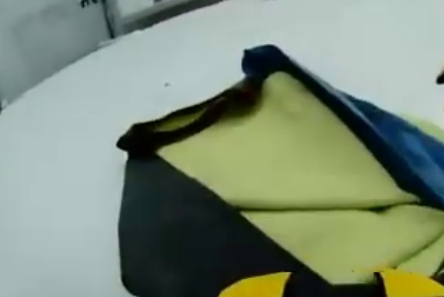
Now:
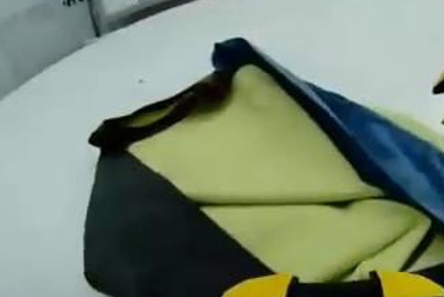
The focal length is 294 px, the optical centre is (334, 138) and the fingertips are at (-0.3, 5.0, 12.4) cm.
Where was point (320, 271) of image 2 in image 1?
[358, 274]
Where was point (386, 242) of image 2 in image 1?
[420, 246]
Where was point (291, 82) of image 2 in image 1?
[325, 89]
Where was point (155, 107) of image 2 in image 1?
[184, 112]
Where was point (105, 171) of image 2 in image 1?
[135, 175]
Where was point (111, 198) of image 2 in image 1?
[142, 202]
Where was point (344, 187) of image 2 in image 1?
[380, 193]
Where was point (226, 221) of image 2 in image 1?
[268, 226]
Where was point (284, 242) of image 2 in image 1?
[326, 246]
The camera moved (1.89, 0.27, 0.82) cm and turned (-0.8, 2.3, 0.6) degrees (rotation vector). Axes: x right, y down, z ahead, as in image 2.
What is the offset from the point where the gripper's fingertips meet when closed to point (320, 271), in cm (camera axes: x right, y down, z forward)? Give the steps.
In image 1: (358, 274)
Lens distortion: too large to triangulate
Estimated depth ≈ 15.6 cm
Right of the camera ≈ -0.8 cm
Down from the camera ≈ 7.6 cm
From the fingertips = (right, down, depth) - fingertips = (-0.8, 7.6, 15.6) - (-0.3, 5.0, 12.4) = (-0.5, 2.6, 3.2) cm
Is that point where the fingertips would close? no
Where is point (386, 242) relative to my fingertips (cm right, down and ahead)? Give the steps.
In image 1: (420, 246)
Lens distortion: too large to triangulate
Estimated depth ≈ 17.0 cm
Right of the camera ≈ 3.2 cm
Down from the camera ≈ 6.4 cm
From the fingertips = (right, down, depth) - fingertips = (3.2, 6.4, 17.0) - (-0.3, 5.0, 12.4) = (3.5, 1.4, 4.6) cm
Is that point where the fingertips would close? no
